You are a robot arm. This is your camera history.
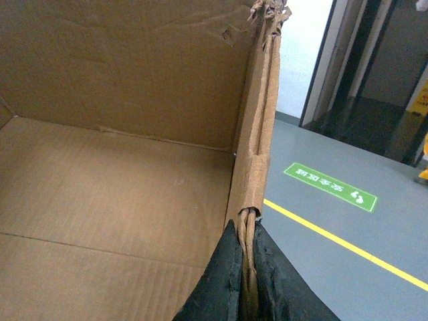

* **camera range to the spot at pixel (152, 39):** 237 millimeters
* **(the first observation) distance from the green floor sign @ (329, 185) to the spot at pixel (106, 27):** 2093 millimeters
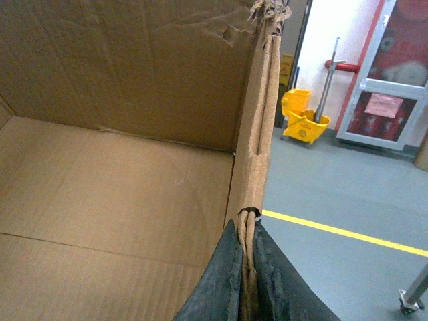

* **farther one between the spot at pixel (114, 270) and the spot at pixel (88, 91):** the spot at pixel (88, 91)
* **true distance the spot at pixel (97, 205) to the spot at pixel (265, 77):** 228 millimeters
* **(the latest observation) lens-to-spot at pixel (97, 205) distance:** 287 millimeters
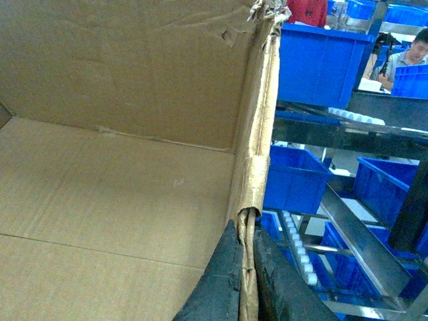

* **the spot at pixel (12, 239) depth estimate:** 257 millimeters
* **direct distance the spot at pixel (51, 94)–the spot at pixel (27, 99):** 42 millimeters
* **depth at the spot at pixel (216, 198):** 295 millimeters
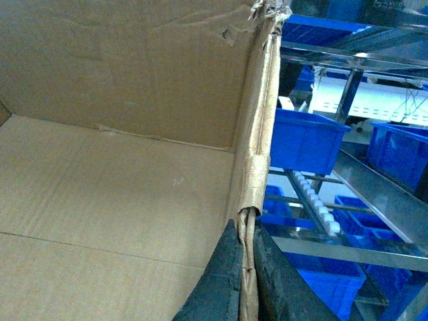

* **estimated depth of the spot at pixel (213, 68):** 240 millimeters
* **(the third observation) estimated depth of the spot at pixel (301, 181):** 909 millimeters
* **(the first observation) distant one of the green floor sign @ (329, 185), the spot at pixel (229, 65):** the green floor sign @ (329, 185)
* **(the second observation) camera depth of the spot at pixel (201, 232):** 274 millimeters
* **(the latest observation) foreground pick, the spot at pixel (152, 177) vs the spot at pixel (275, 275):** the spot at pixel (275, 275)
